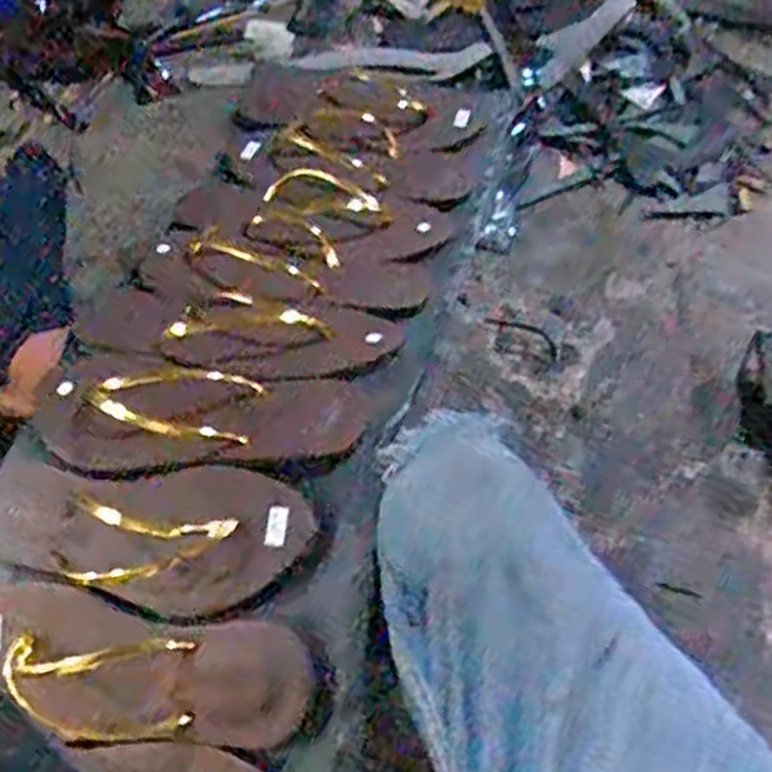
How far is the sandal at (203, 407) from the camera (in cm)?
61.1
